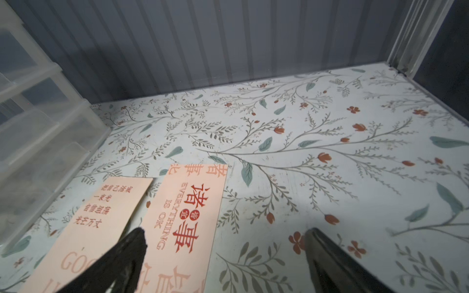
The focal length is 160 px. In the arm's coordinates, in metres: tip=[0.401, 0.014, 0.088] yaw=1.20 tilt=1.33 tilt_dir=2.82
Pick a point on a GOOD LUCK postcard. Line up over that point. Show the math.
GOOD LUCK postcard: pixel (101, 218)
Spot straight below the gripper: (243, 276)
Offset right in the image: about -0.180 m
Offset up in the image: about 0.061 m
Image right, in the arm's axes = (cos(yaw), sin(yaw)) = (cos(1.20), sin(1.20)) = (0.362, 0.932)
Image up, in the arm's axes = (-sin(yaw), cos(yaw)) = (-0.932, 0.362)
Move = offset right * image right + offset up * image up = -0.180 * (0.362, 0.932) + 0.061 * (-0.932, 0.362) = (-0.122, -0.146) m
Target = tip + move = (0.401, 0.014) + (-0.122, -0.146) = (0.279, -0.132) m
Length of the move = sqrt((-0.122)^2 + (-0.146)^2) = 0.190 m
Lined up already (within 0.02 m)? 0.190 >= 0.02, so no
